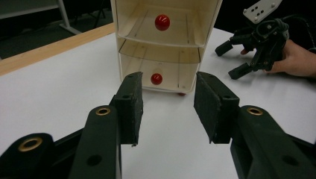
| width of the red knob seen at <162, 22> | 1.6 centimetres |
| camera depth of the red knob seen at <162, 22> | 17.9 centimetres |
